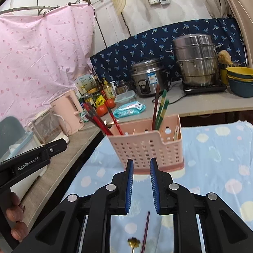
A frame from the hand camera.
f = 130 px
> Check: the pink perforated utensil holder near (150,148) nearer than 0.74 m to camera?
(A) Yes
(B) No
(A)
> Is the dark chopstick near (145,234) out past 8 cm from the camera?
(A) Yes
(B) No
(A)
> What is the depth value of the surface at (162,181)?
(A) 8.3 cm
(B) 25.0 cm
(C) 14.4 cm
(A)
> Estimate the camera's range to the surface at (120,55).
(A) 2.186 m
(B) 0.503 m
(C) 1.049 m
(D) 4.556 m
(C)
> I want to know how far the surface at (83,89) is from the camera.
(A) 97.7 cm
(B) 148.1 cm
(A)
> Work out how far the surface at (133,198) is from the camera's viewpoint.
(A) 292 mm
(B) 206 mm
(A)
